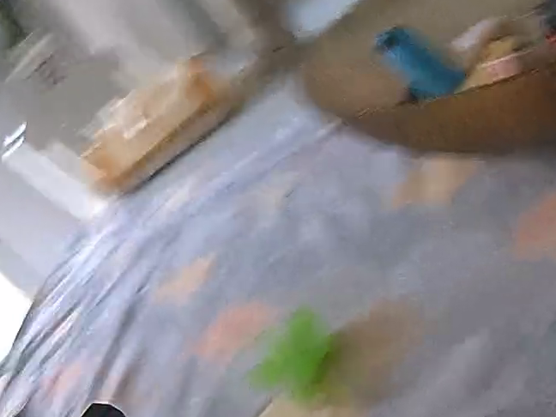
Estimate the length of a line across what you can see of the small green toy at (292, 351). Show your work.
Physical size ~ 3.0 cm
Edge pixels: (273, 338), (328, 375)
Apparent size = sqrt((328 - 273)**2 + (375 - 338)**2) = 66 px
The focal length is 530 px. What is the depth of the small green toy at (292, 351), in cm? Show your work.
Distance from the camera = focal length * physical size / apparent size = 530 * 3.0 / 66 = 24.1 cm
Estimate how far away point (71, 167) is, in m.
0.780
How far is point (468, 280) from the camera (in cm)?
22.8
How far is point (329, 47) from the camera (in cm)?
34.5
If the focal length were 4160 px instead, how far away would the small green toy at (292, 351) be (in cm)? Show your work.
Distance from the camera = focal length * physical size / apparent size = 4160 * 3.0 / 66 = 189.1 cm
